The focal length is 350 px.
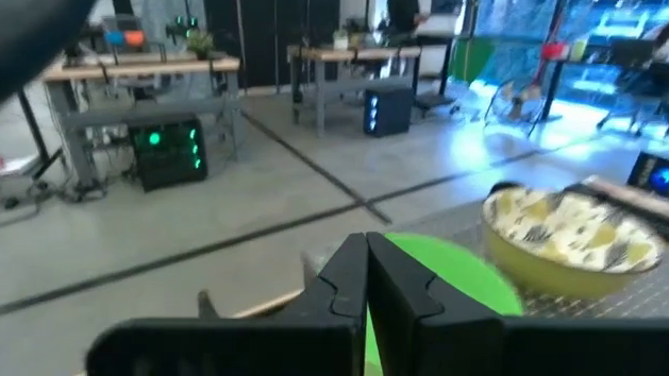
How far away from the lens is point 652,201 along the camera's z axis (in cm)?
68.6

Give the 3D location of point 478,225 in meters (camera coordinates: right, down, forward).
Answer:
(0.160, 0.042, 0.381)

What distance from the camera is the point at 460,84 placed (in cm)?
482.0

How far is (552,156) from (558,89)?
1328 millimetres

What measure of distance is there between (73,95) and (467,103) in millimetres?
4129

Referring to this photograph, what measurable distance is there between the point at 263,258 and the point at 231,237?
0.977 feet

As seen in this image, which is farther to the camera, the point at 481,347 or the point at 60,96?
the point at 60,96

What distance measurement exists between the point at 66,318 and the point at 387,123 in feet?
10.325

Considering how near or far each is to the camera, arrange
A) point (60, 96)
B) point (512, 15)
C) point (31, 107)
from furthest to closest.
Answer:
point (512, 15) > point (31, 107) > point (60, 96)

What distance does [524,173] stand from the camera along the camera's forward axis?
9.409 ft

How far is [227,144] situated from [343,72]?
1581 millimetres

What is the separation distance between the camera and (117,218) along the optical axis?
2.237 metres

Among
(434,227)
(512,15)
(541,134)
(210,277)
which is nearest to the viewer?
(434,227)

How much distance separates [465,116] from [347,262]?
4.690 metres

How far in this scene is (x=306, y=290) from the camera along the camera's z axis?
2.68 inches

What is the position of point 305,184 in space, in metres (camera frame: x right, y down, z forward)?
(-0.221, -0.029, 2.676)

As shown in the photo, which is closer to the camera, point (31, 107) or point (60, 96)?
point (60, 96)

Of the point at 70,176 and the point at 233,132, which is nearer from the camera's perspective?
the point at 70,176

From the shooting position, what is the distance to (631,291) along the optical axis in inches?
11.13

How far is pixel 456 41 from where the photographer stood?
15.217 feet

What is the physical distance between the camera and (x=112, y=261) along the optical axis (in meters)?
1.846

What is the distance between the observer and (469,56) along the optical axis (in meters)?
4.597

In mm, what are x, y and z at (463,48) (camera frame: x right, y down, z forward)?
(1741, -1891, 4635)
